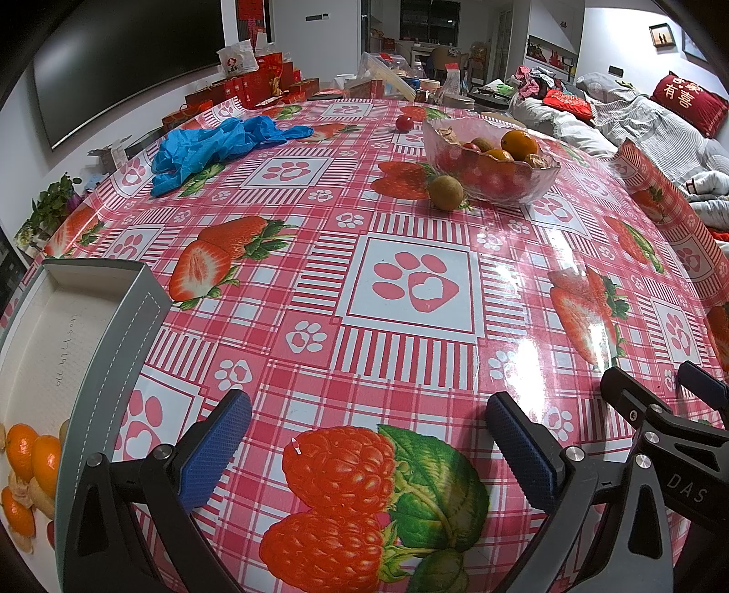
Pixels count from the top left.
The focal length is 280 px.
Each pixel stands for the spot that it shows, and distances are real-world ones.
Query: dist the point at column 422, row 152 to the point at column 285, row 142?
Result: Around 0.164 m
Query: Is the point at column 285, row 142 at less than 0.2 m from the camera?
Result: No
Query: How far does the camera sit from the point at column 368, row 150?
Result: Around 0.264 m
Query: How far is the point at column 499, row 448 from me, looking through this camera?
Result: Around 0.100 m
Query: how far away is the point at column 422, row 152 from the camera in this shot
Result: Around 0.267 m
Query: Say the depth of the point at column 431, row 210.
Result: Around 0.196 m
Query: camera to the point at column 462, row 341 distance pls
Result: Around 0.131 m
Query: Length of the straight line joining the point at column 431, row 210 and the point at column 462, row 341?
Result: Around 0.111 m
